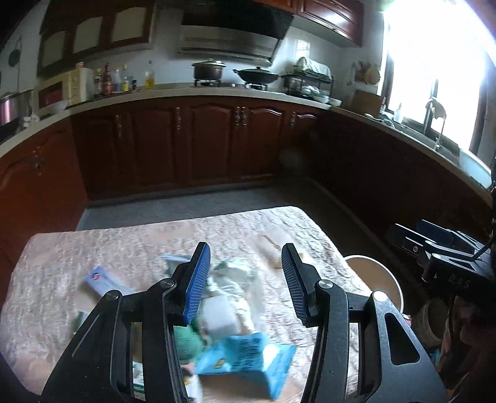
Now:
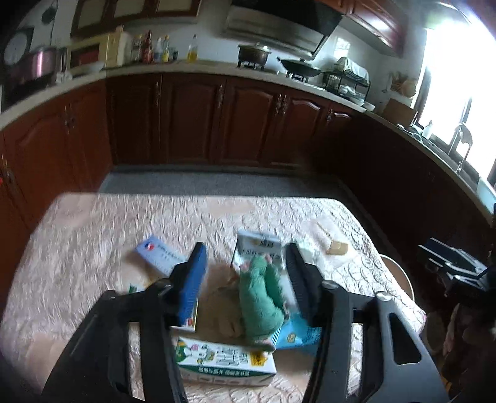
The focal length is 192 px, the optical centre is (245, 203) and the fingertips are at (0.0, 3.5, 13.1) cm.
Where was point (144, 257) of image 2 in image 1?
[91, 286]
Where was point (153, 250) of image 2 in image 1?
[98, 279]
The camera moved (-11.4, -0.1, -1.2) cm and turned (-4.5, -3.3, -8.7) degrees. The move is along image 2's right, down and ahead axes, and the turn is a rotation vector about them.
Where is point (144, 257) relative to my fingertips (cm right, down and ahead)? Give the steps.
In image 1: (91, 286)
Lens distortion: too large to triangulate
Estimated depth ≈ 27.4 cm
Right of the camera ≈ -16.7 cm
Down from the camera ≈ 8.9 cm
From the fingertips = (right, down, depth) - fingertips = (-16.7, 8.9, 27.4) - (0.0, 3.5, 13.1) = (-16.7, 5.4, 14.3) cm
If I closed now, would that point be between the fingertips? no
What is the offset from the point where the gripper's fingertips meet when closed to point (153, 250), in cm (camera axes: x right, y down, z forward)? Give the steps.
In image 1: (98, 279)
Lens distortion: too large to triangulate
Estimated depth ≈ 28.8 cm
Right of the camera ≈ -15.4 cm
Down from the camera ≈ 7.9 cm
From the fingertips = (right, down, depth) - fingertips = (-15.4, 7.9, 28.8) - (0.0, 3.5, 13.1) = (-15.4, 4.4, 15.7) cm
If I closed now, would that point be between the fingertips? no
